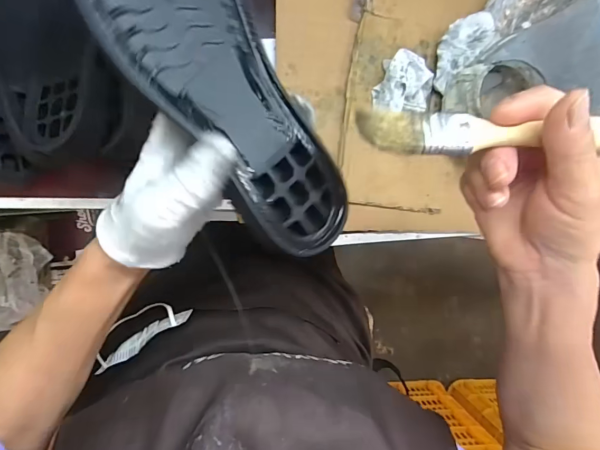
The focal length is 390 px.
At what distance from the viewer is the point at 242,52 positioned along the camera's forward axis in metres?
0.214

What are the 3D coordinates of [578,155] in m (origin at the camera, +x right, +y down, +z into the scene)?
(0.131, -0.033, 0.180)

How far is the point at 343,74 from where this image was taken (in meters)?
0.396

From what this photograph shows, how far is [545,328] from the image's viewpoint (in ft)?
0.860

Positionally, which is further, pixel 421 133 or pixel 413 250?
pixel 413 250

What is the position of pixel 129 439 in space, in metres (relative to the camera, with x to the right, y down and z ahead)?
(-0.086, 0.108, 0.198)

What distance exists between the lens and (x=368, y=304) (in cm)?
130.4

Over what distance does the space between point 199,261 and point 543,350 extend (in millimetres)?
322

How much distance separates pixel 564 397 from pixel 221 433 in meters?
0.258

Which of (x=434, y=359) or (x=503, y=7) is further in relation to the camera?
(x=434, y=359)

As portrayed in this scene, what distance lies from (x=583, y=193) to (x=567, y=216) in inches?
0.58

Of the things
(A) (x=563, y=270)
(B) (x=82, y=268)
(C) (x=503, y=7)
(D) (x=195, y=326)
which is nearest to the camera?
(A) (x=563, y=270)

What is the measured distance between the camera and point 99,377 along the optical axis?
347 mm

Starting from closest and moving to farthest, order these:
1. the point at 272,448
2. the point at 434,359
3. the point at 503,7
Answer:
the point at 272,448 → the point at 503,7 → the point at 434,359

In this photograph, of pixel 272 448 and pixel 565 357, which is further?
pixel 565 357

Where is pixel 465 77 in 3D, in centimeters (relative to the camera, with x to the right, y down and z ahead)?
(15.7, -13.9, 36.5)

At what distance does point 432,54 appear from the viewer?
1.311 feet

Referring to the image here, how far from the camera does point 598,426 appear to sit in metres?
0.299

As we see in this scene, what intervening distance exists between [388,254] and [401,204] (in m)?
0.868

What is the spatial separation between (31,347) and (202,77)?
209mm

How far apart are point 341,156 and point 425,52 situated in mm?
140

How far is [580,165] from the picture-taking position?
0.599ft

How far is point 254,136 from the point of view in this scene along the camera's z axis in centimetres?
21.3
